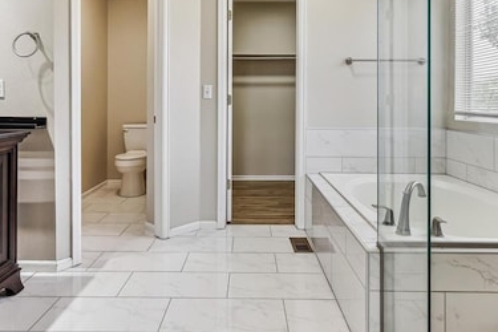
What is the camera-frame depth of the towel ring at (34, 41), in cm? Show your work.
Opposite edges: (11, 45), (43, 45)
Real span parallel to the image plane ≈ 20.3 cm
Span in pixels = 43 − 11 = 32 px
Focal length ≈ 390 px
Depth = focal length × real span ÷ span in pixels = 390 × 20.3 ÷ 32 = 247.4 cm
